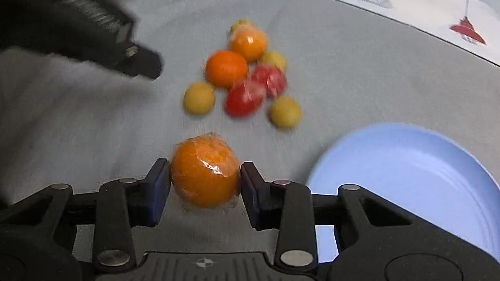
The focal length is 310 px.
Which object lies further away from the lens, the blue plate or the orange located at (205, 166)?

The blue plate.

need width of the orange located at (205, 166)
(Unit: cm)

2.9 cm.

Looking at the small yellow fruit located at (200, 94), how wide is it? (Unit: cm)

2.6 cm.

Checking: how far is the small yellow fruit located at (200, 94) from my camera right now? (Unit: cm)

25.5 cm.

